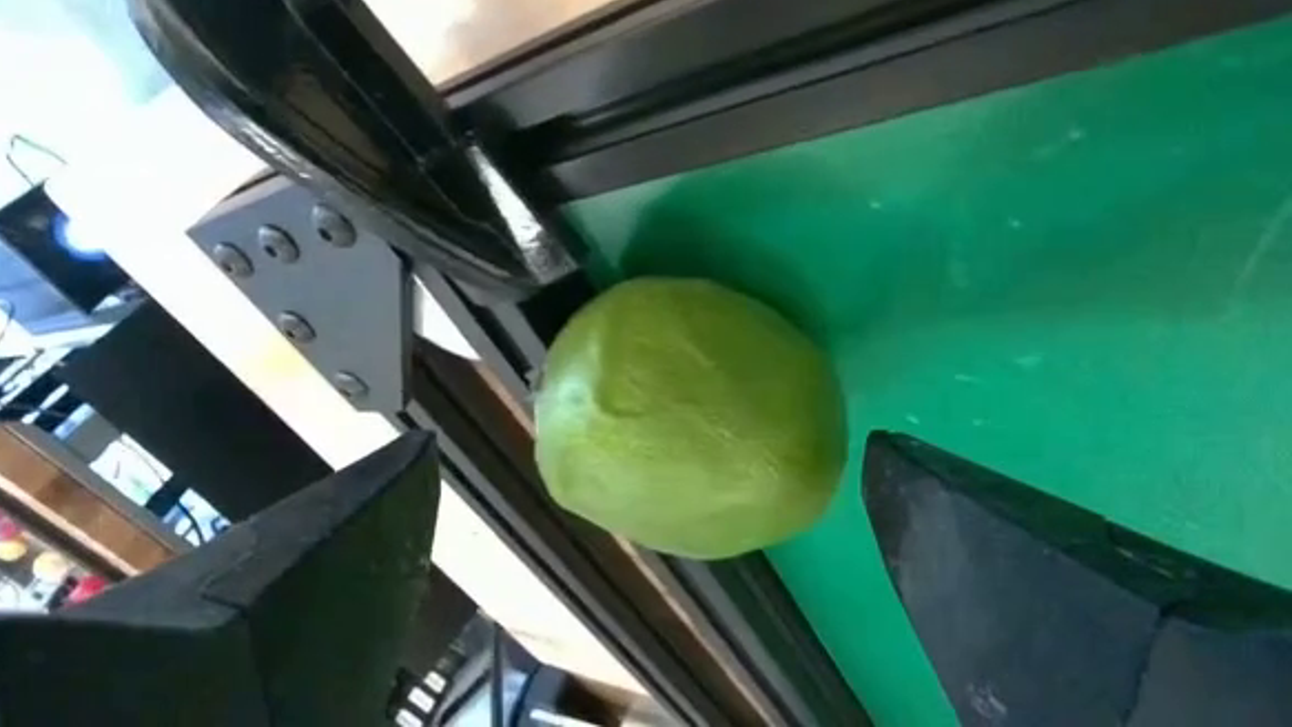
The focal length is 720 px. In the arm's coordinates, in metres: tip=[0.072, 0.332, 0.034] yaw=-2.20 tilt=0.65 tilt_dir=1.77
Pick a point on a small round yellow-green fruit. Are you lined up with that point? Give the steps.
Small round yellow-green fruit: pixel (692, 417)
Spot straight below the gripper: (655, 460)
Gap right in the picture ~ 0.004 m
Gap up in the picture ~ 0.010 m
Picture right, in the arm's axes = (cos(yaw), sin(yaw)) = (cos(-2.20), sin(-2.20)) = (-0.589, -0.808)
Picture up, in the arm's axes = (-sin(yaw), cos(yaw)) = (0.808, -0.589)
Move = gap right * picture right + gap up * picture up = 0.004 * (-0.589, -0.808) + 0.010 * (0.808, -0.589) = (0.006, -0.009) m
Goal = tip + move = (0.072, 0.332) + (0.006, -0.009) = (0.078, 0.323) m
Length of the move = sqrt(0.006**2 + (-0.009)**2) = 0.011 m
Lined up (within 0.02 m)? 0.011 < 0.02, so yes
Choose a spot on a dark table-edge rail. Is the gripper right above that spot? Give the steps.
Dark table-edge rail: pixel (628, 142)
Spot straight below the gripper: (655, 460)
Gap right in the picture ~ -0.014 m
Gap up in the picture ~ 0.042 m
Picture right, in the arm's axes = (cos(yaw), sin(yaw)) = (cos(-2.20), sin(-2.20)) = (-0.589, -0.808)
Picture up, in the arm's axes = (-sin(yaw), cos(yaw)) = (0.808, -0.589)
Move = gap right * picture right + gap up * picture up = -0.014 * (-0.589, -0.808) + 0.042 * (0.808, -0.589) = (0.042, -0.013) m
Goal = tip + move = (0.072, 0.332) + (0.042, -0.013) = (0.114, 0.319) m
Length of the move = sqrt(0.042**2 + (-0.013)**2) = 0.044 m
Lined up (within 0.02 m)? 0.044 >= 0.02, so no
